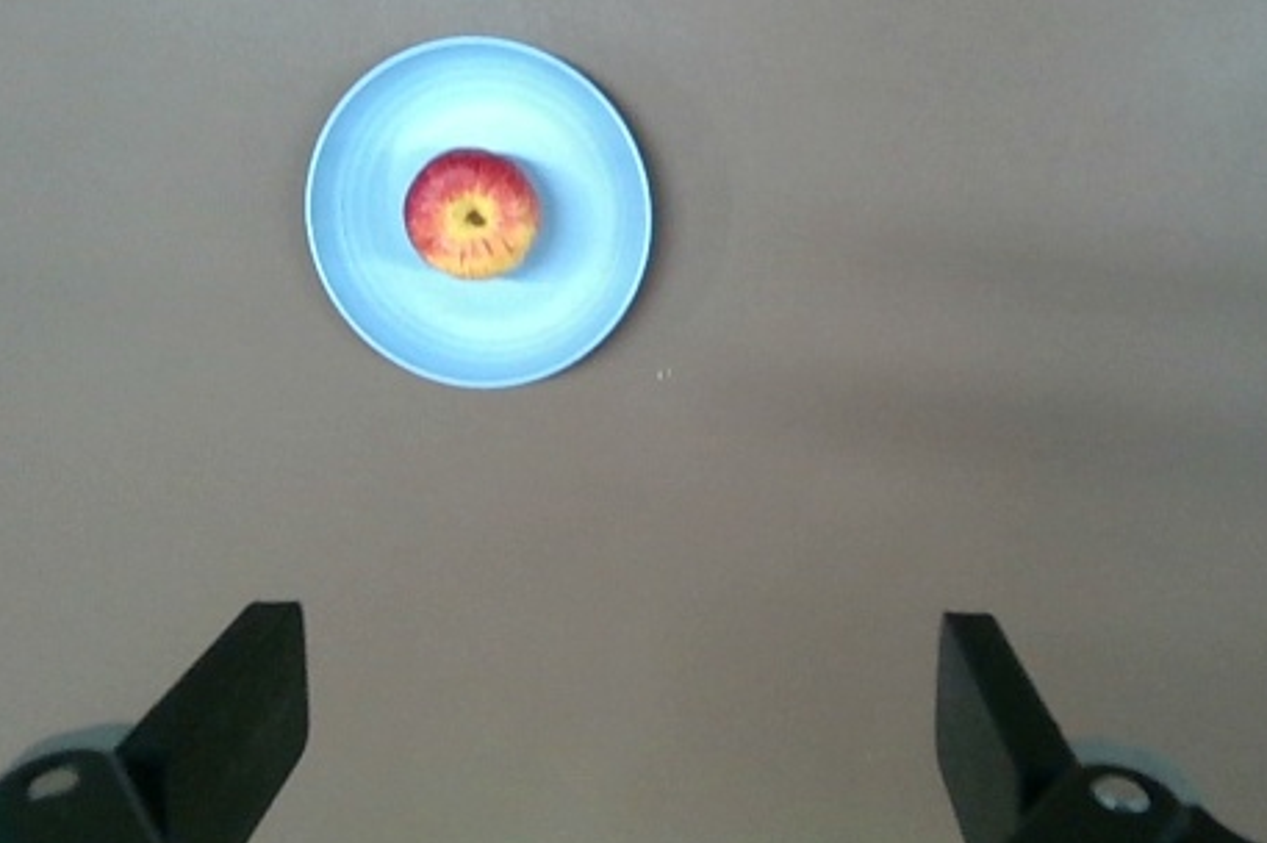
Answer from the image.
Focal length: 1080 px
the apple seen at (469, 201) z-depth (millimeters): 559
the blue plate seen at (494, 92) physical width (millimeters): 198
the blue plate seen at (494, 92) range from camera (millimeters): 615
